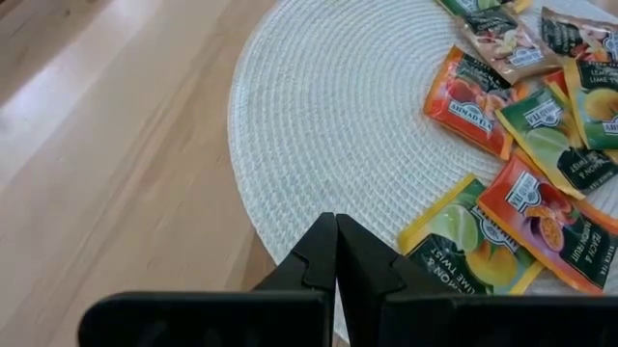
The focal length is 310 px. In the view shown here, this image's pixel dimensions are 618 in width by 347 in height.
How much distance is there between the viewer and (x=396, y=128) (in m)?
0.20

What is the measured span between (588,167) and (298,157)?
0.622ft

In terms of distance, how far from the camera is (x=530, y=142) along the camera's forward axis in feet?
0.67

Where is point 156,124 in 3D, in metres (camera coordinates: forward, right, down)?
(0.191, -0.095, -0.032)

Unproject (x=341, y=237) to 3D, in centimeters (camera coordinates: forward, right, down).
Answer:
(8.7, 0.8, 1.7)

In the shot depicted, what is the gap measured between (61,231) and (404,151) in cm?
19.6

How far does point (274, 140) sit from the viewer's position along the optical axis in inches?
7.58

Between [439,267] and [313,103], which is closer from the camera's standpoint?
[439,267]

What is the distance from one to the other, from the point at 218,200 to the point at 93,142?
0.08 m

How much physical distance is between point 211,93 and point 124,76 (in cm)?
5.9

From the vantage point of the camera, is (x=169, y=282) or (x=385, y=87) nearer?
(x=169, y=282)

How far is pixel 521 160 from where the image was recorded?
0.657 feet

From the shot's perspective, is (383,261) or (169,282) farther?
(169,282)

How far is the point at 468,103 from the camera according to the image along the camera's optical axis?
0.697 ft

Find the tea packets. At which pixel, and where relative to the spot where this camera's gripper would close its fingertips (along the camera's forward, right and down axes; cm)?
[526, 208], offset (7.4, 11.7, 0.0)

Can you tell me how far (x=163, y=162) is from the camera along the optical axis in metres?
0.18

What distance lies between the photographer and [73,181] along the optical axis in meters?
0.17

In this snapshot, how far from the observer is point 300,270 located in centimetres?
6.5
